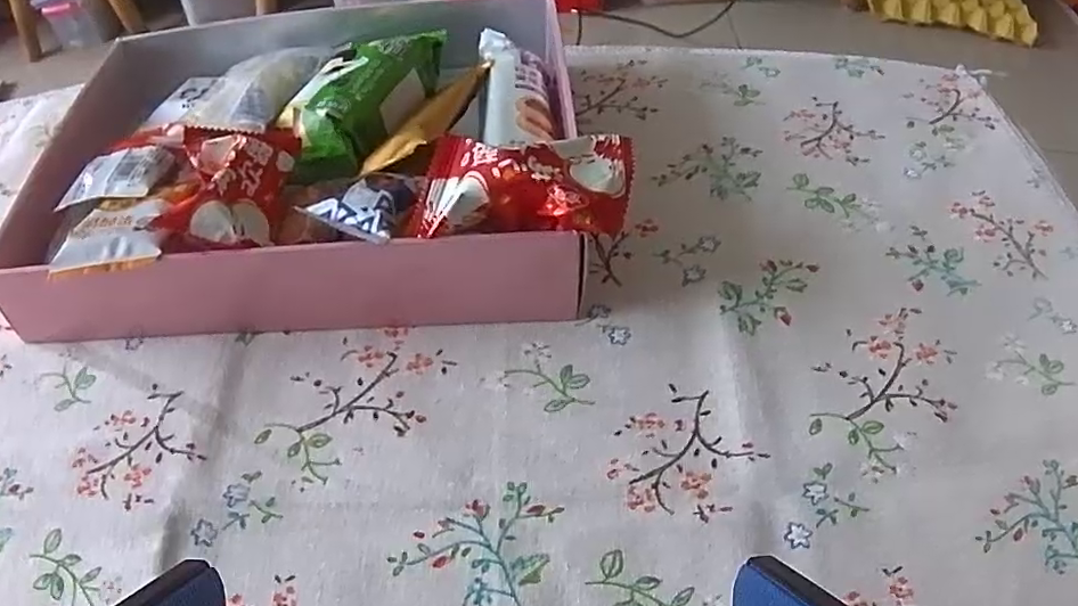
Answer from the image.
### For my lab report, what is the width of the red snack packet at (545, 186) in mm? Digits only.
30

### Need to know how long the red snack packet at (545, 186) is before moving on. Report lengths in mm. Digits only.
75

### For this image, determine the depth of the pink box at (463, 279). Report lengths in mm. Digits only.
314

